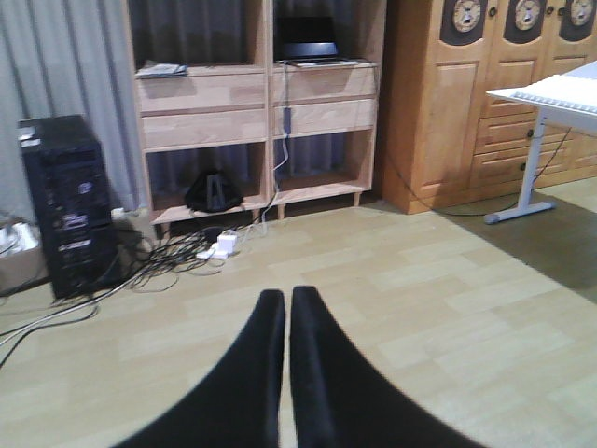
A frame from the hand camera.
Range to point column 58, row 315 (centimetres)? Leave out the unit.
167.6
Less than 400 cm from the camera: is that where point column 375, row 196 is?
Yes.
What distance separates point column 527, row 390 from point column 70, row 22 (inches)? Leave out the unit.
89.0
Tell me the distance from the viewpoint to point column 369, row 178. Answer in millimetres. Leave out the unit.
2530
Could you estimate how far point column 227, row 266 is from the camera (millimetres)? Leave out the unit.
1973
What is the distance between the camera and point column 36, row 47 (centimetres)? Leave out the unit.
206.4
